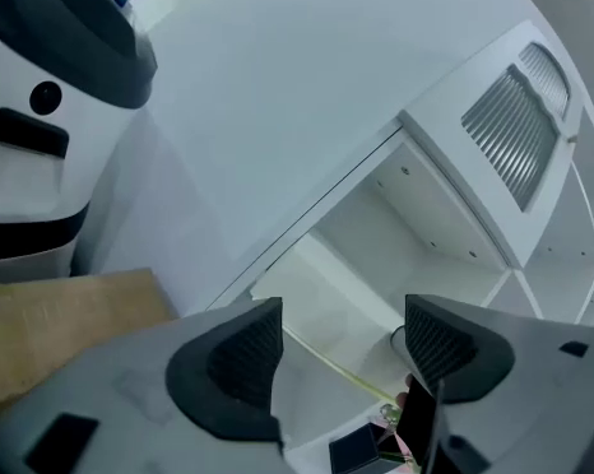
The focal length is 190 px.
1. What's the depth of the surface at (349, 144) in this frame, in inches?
Approx. 8.1 in.
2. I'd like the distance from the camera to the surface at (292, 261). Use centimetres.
Approx. 15.9 cm.
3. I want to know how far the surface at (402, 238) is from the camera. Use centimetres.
Approx. 41.1 cm.
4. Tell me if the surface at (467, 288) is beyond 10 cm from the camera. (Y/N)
Y.
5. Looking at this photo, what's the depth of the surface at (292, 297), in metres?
Approx. 0.159 m.
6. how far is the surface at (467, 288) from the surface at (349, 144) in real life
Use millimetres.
Approx. 291 mm.
